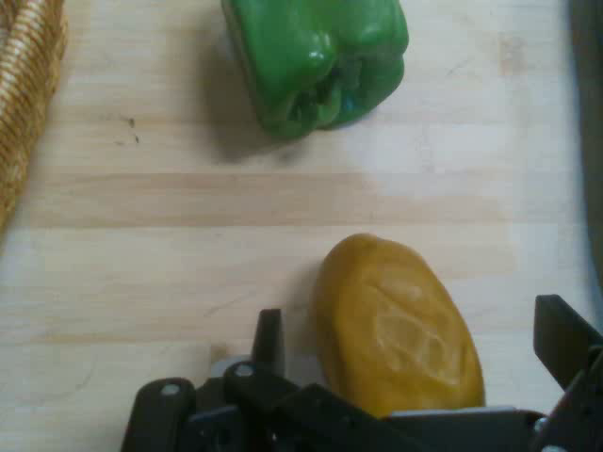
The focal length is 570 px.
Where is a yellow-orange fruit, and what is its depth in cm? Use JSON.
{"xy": [399, 327], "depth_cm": 18.3}
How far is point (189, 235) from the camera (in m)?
0.246
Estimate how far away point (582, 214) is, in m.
0.261
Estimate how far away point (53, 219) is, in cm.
24.4
